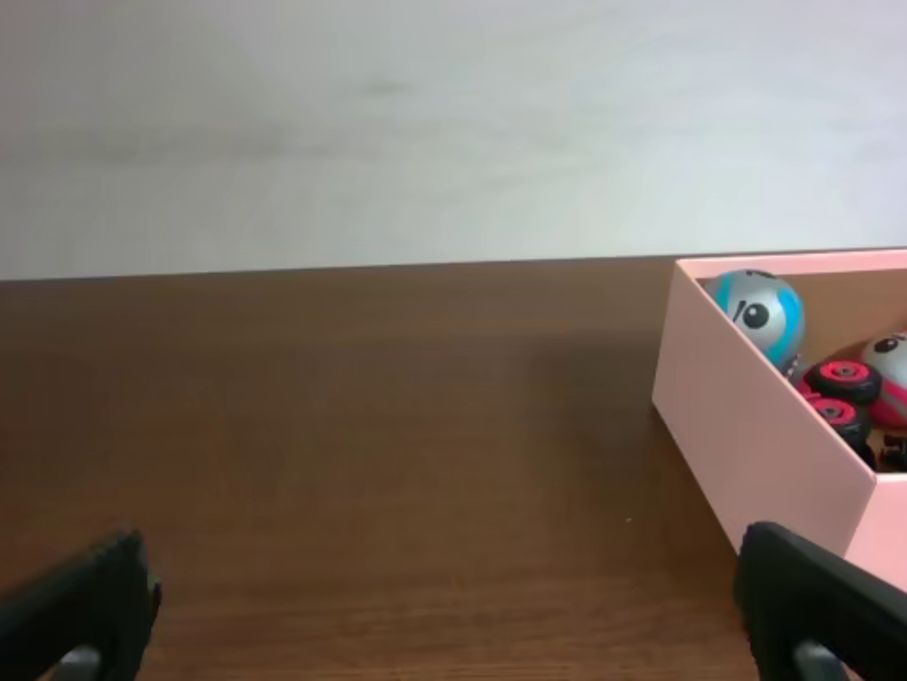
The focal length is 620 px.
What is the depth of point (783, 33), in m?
0.529
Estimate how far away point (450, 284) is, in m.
0.587
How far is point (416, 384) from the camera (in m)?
0.441
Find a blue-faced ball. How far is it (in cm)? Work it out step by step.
Pixel: (758, 301)
Endpoints: (733, 273), (800, 345)
Apparent size = sqrt((800 - 733)^2 + (345 - 273)^2) = 98 px
Physical size ≈ 5.1 cm
Depth = focal length * physical size / apparent size = 620 * 5.1 / 98 = 32.3 cm
